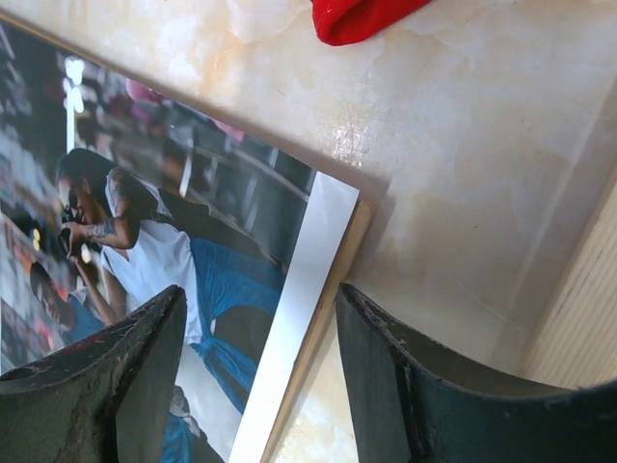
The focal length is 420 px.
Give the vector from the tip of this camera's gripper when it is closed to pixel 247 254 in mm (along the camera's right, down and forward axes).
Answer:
(-9, -12, 27)

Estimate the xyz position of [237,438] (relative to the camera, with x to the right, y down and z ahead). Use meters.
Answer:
(-0.036, 0.104, 0.205)

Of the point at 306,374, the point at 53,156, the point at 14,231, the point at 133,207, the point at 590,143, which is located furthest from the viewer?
the point at 14,231

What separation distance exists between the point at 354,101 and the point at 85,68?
15.5cm

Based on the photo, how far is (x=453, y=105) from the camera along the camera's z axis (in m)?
0.12

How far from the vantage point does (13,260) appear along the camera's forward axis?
316 millimetres

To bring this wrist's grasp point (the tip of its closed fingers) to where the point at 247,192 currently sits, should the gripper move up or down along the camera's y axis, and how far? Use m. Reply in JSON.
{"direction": "up", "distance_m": 0.037}

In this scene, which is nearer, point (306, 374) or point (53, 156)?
point (306, 374)

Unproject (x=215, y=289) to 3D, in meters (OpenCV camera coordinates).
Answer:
(-0.043, 0.027, 0.190)

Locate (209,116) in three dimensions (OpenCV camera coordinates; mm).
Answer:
(-41, -48, 169)

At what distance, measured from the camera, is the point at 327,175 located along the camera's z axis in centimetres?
14.6

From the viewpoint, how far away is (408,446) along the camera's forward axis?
0.249 feet

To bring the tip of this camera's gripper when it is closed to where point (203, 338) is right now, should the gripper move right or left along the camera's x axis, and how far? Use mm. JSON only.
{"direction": "left", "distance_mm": 35}

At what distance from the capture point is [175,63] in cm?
17.4

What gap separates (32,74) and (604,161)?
0.28 meters

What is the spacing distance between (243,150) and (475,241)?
0.09 metres

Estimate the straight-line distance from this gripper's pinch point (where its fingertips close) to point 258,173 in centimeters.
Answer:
4.6

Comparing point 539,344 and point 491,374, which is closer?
point 491,374

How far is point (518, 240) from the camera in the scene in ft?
0.39

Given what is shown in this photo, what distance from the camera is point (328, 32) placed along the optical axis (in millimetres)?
131

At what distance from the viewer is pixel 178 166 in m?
0.18

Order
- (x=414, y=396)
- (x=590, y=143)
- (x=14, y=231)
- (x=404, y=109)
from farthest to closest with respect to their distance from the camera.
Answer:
(x=14, y=231)
(x=404, y=109)
(x=590, y=143)
(x=414, y=396)

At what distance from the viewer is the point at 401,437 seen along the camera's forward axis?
8.0 centimetres

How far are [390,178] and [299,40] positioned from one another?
0.185ft

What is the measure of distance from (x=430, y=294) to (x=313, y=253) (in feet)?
0.14

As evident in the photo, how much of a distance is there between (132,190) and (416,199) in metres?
0.15

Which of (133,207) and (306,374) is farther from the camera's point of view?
(133,207)
